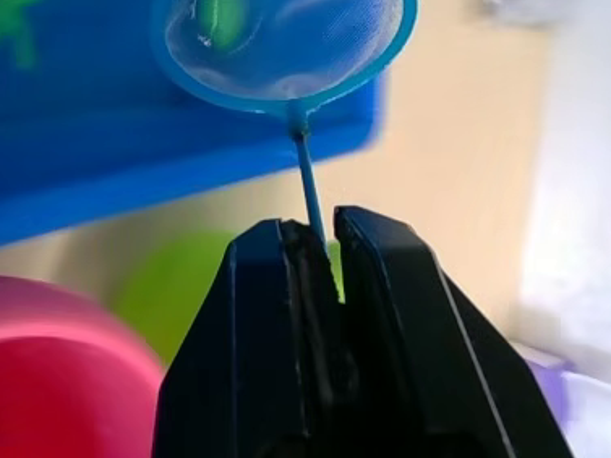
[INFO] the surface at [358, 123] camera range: 23.1 cm
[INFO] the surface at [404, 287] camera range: 6.9 cm
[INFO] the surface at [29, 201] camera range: 14.1 cm
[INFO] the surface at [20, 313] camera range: 11.8 cm
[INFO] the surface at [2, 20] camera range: 16.8 cm
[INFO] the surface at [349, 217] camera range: 8.1 cm
